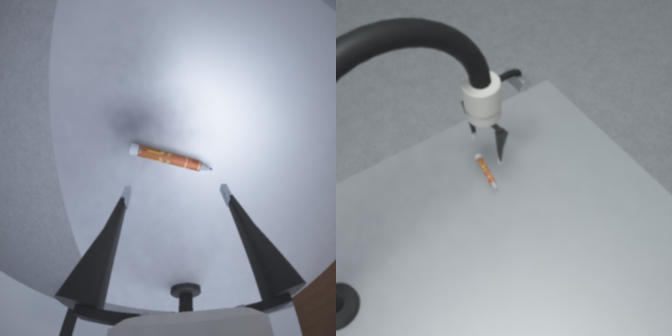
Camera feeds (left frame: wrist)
If I drew a straight line from the spot at (x=311, y=141) to the marker @ (x=168, y=157), how long would it be in centimetres? Digits only.
23.5
Check whether the spot at (x=208, y=67) lies at a greater depth than the marker @ (x=168, y=157).
no
Determine whether the spot at (x=118, y=154) is located at a distance greater than 42 centimetres from the camera.
no
